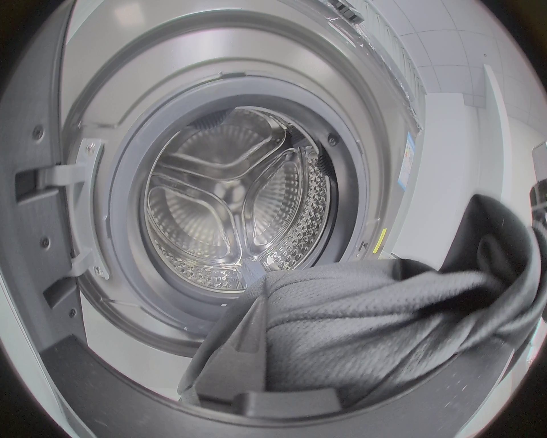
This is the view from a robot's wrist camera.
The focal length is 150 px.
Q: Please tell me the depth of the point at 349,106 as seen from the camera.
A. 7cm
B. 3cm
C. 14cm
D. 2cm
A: C.
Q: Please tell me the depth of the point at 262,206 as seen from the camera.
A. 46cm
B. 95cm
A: A.
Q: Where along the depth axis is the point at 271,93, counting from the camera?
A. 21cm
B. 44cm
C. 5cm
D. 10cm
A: D.
